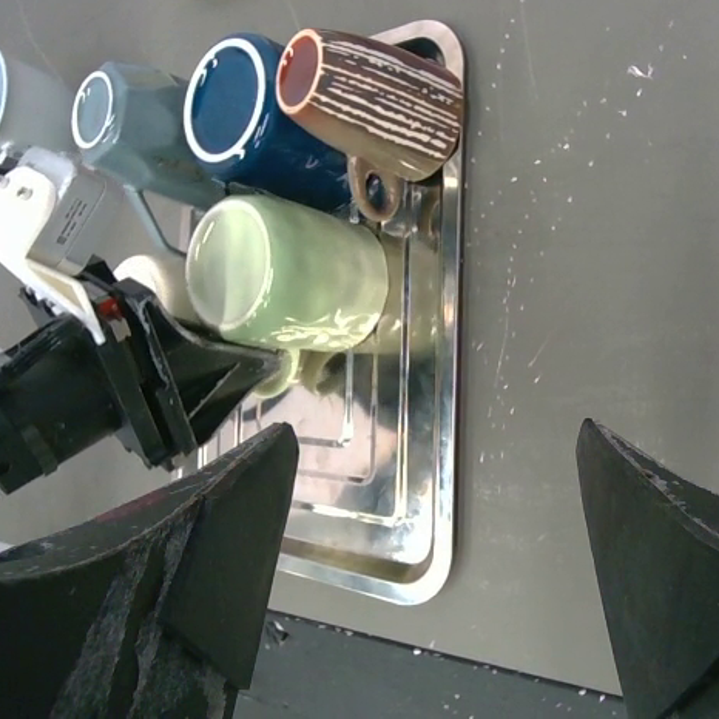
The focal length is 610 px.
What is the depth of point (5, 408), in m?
0.25
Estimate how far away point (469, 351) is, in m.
0.35
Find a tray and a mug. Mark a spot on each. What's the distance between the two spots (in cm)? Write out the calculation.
Tray: pixel (371, 522), depth: about 37.9 cm
Mug: pixel (381, 102), depth: about 30.4 cm
Gap across the image: about 23.3 cm
Depth gap = 37.9 - 30.4 = 7.5 cm
Distance = sqrt(gap across the image^2 + depth gap^2) = sqrt(23.3^2 + 7.5^2) = 24.5 cm
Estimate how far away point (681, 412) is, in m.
0.28
